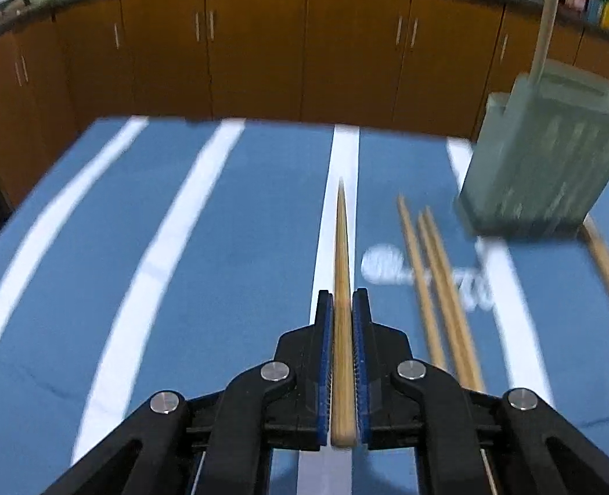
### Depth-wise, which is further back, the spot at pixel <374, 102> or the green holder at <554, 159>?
Looks like the spot at pixel <374, 102>.

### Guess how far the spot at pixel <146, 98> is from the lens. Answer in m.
Around 1.363 meters.

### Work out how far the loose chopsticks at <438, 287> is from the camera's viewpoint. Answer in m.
Roughly 0.244 meters from the viewpoint.

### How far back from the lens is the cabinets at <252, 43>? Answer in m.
About 1.183 meters from the camera.

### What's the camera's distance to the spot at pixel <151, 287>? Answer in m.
It's about 0.243 meters away.

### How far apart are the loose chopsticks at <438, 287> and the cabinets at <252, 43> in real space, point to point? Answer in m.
Approximately 1.263 meters.

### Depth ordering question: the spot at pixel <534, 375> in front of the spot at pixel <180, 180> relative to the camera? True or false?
True.

